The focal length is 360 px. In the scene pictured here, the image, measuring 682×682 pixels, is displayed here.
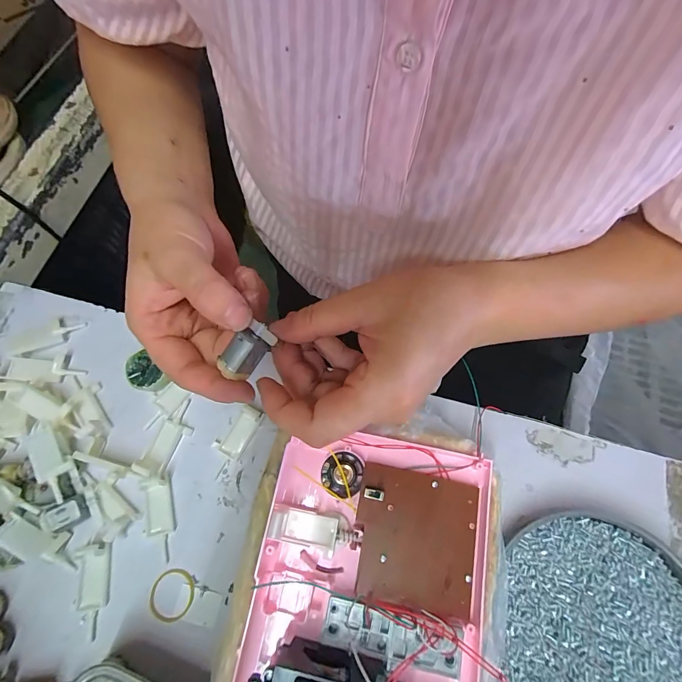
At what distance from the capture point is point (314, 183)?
0.214 m

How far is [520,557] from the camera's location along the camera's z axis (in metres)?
0.236

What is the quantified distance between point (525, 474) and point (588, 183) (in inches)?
7.84

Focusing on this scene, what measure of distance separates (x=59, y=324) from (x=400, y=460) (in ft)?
1.016

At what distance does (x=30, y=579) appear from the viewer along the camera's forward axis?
25.3 cm

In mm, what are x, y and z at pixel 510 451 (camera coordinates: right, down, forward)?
(128, 84, 275)

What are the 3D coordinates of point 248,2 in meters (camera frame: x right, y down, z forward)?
(-0.038, -0.140, 0.150)

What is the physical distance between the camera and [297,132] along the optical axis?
189 mm

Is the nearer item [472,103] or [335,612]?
[472,103]

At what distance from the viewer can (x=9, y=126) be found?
1.254 feet

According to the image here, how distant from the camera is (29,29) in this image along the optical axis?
439 millimetres

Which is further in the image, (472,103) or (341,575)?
(341,575)

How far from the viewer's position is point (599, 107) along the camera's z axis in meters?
0.156

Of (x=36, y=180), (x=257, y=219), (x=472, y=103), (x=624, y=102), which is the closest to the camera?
(x=624, y=102)

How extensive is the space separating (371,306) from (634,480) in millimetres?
243

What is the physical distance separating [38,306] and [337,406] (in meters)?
0.323

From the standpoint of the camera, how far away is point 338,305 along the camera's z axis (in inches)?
7.52

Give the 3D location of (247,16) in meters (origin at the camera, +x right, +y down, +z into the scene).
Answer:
(-0.040, -0.138, 0.154)

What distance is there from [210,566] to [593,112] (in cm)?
34.1

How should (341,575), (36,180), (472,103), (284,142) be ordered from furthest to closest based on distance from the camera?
(36,180), (341,575), (284,142), (472,103)

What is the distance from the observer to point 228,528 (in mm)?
261

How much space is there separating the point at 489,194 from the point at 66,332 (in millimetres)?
346

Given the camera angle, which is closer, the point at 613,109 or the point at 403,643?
the point at 613,109
